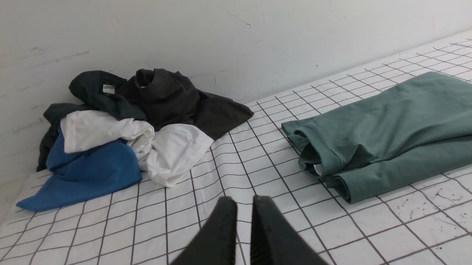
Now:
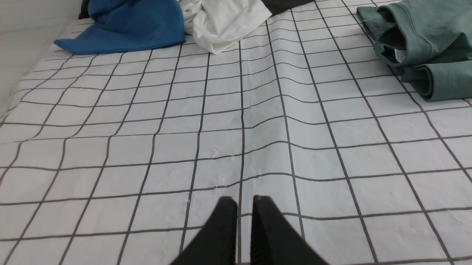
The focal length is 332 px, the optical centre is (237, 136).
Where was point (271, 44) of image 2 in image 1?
[218, 170]
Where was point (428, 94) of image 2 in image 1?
[348, 198]
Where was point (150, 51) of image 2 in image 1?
[110, 195]
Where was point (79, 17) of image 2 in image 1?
[37, 169]
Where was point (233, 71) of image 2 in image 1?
[189, 202]
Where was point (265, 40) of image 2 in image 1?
[212, 166]
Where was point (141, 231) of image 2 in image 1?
out of view
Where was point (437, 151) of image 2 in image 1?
[365, 250]
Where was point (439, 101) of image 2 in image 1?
[358, 202]
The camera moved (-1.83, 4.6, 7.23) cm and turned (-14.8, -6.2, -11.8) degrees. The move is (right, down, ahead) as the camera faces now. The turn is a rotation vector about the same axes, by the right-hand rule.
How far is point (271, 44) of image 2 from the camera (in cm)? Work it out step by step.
In image 1: (218, 170)
Lens distortion: small
Without the rotation = (218, 170) rotated by (14.8, 6.2, 11.8) degrees = (256, 83)
Parallax in y = 83 - 44 = 39 px
Pixels from centre = 83 - 136 = -53 px
Depth = (focal length * move down - pixels from centre * move ahead) / parallax = (332 * 4.6 - (-53) * 7.23) / 39 = (1527.2 - (-383.19)) / 39 = 1910.39 / 39 = 49.0 cm
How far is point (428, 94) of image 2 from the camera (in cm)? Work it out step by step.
In image 1: (348, 198)
Lens distortion: small
Without the rotation = (348, 198) rotated by (14.8, 6.2, 11.8) degrees = (380, 138)
Parallax in x = 380 - 428 = -48 px
Pixels from centre = 380 - 237 = 143 px
Depth = (focal length * move right - pixels from centre * move ahead) / parallax = (332 * (-1.83) - 143 * 7.23) / (-48) = (-607.56 - 1033.89) / (-48) = -1641.45 / (-48) = 34.2 cm
